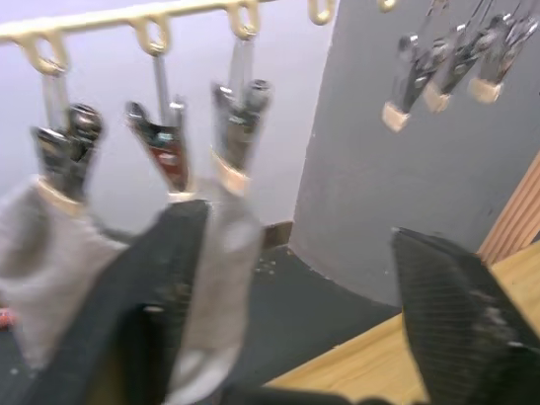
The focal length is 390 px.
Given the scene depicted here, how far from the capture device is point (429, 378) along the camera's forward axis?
0.07m

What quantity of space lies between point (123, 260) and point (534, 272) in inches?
18.96

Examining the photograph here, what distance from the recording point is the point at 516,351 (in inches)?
2.40

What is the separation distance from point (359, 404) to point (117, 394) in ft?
0.12

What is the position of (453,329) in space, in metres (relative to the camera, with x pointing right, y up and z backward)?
(0.034, -0.024, -0.071)

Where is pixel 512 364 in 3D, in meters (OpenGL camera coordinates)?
(0.039, -0.026, -0.062)

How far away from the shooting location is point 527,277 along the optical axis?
0.42 meters

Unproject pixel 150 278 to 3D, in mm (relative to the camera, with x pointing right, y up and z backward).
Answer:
(-21, -13, -68)

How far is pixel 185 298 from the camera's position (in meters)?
0.07

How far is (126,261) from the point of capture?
0.07m

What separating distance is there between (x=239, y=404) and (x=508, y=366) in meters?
0.04

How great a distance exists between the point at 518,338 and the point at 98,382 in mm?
65

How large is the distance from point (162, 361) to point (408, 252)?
6.2 cm

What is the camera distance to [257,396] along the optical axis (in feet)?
0.16

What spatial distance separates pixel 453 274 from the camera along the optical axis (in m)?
0.08

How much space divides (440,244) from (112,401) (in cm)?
7.3

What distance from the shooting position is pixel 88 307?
0.06 metres

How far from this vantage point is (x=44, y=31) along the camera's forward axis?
132 millimetres
